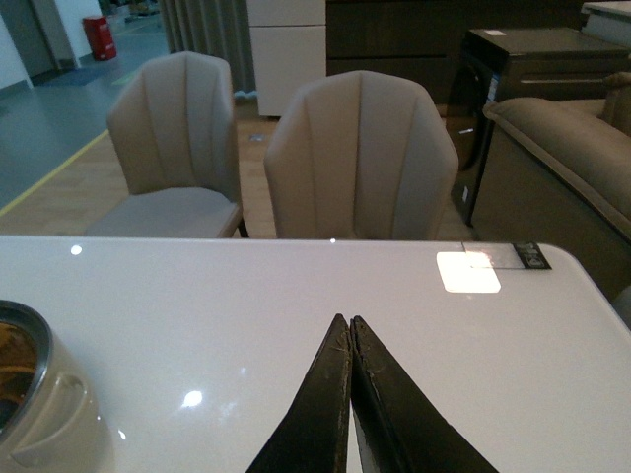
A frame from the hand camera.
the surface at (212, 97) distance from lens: 46in
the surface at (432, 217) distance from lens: 38in
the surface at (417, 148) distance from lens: 37in
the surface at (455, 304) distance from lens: 24in
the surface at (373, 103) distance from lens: 38in
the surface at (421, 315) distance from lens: 23in
